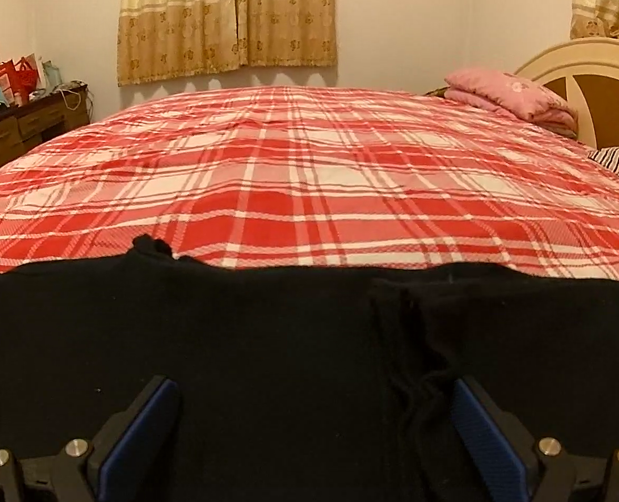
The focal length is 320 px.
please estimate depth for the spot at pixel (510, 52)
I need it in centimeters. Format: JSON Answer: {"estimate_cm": 142.0}
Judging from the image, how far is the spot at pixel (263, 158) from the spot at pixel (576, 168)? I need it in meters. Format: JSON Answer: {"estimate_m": 0.637}
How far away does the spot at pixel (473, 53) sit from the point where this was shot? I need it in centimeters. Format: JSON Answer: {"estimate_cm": 185.6}
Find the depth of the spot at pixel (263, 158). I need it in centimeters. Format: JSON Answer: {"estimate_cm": 32.1}
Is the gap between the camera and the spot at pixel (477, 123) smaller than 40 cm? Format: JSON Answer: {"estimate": false}
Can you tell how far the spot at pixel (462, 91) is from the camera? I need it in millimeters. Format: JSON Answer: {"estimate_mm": 1282}
